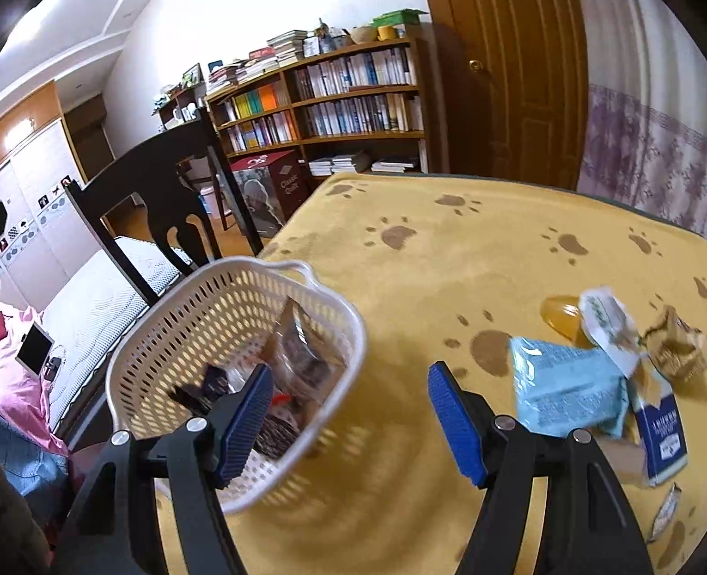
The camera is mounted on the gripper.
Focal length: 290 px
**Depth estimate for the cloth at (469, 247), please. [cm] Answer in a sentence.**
The depth is 29.4 cm.

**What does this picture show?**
A black two-fingered gripper is over a table with a yellow paw-print cover, a white plastic basket holding some packets, and a group of wrappers and packages on the right, with a bookcase and a door behind.

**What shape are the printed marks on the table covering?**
Paw prints

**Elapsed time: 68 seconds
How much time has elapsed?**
The elapsed time is 68 seconds.

